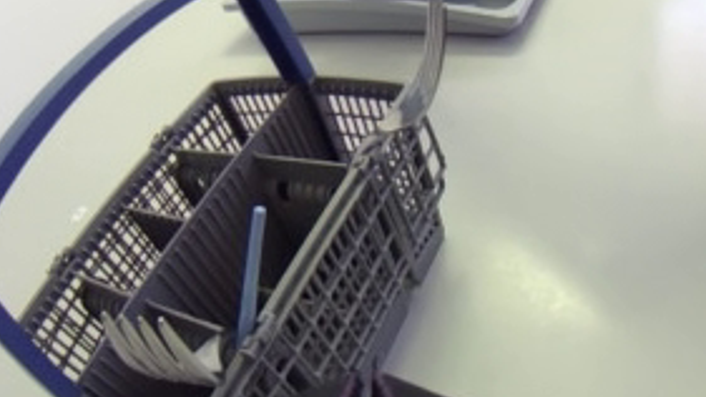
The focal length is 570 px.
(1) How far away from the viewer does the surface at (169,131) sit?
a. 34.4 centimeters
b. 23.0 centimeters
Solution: a.
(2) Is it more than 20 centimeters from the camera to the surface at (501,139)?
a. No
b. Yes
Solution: b.
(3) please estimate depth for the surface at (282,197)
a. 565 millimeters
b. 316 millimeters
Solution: b.
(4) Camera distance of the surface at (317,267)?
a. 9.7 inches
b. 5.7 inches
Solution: a.
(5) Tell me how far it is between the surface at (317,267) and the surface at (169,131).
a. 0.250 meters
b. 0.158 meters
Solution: b.
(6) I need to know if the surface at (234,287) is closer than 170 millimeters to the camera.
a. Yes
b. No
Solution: b.
